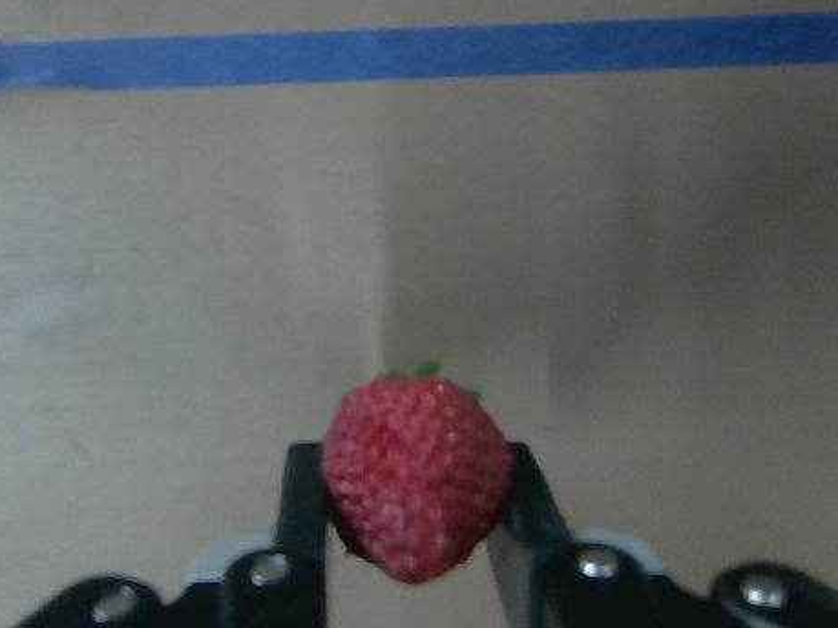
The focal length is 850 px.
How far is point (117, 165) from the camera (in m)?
0.172
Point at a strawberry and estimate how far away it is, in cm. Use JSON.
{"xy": [417, 462], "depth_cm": 12.7}
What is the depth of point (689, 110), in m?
0.169
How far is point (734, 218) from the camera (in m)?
0.174
